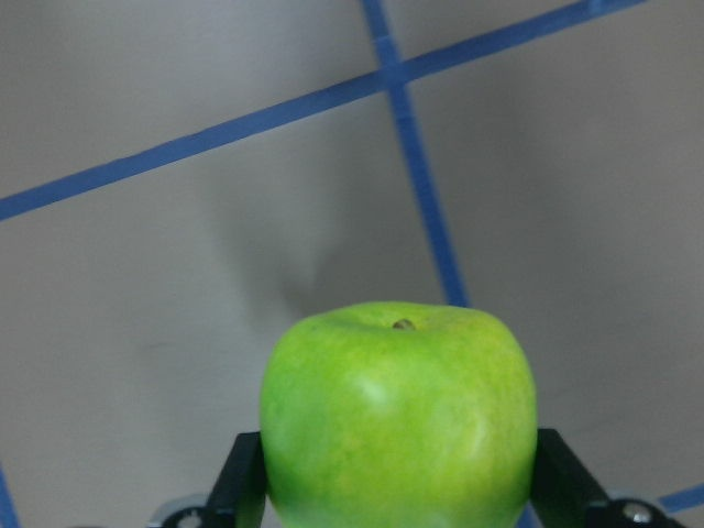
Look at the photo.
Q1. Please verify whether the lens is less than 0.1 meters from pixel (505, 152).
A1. No.

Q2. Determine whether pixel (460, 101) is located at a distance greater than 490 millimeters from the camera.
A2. No.

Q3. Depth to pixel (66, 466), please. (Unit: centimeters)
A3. 24.6 centimeters.

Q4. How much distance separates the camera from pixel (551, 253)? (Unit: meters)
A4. 0.242 meters.

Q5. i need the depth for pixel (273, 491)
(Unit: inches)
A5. 5.7 inches.

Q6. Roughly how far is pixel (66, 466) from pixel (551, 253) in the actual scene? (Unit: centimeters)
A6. 25.5 centimeters.

